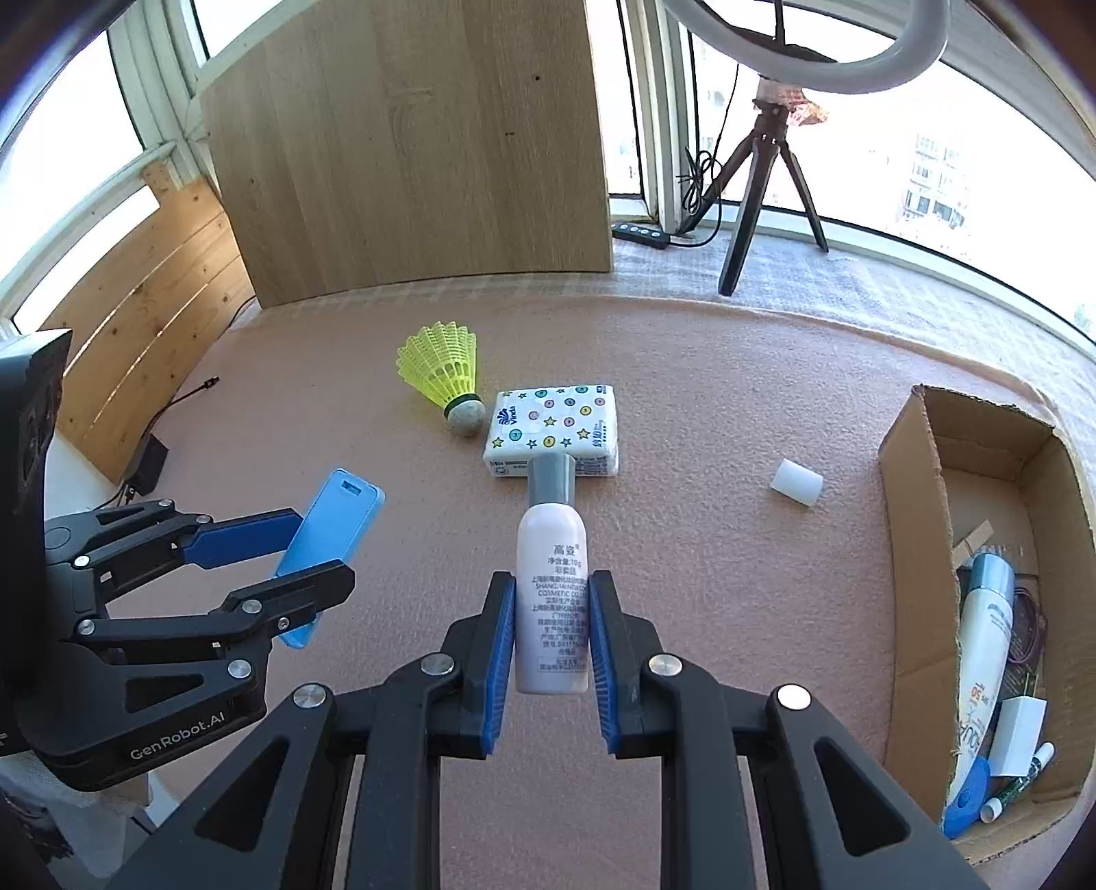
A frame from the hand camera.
- Flicking between left and right images of a stereo camera here, which would appear to jump more: the white bottle at (553, 613) or the yellow shuttlecock?
= the white bottle
- With focus locked on the yellow shuttlecock, does the white bottle at (553, 613) sit in front of the focus or behind the focus?
= in front of the focus
